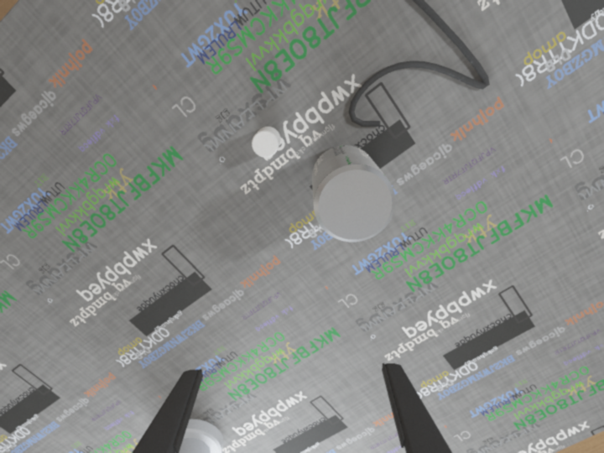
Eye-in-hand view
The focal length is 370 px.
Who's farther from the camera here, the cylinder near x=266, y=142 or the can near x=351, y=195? The cylinder
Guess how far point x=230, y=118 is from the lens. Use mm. 413 mm
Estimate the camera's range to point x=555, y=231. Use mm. 459 mm
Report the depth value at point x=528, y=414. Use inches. 22.4 in
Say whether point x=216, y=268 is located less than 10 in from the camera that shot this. No
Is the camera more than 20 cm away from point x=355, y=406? Yes
